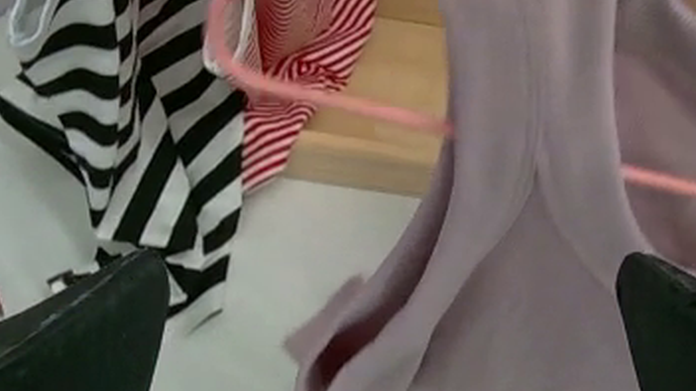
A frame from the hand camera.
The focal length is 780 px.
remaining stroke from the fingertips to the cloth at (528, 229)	2.8 in
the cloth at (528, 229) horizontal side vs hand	right
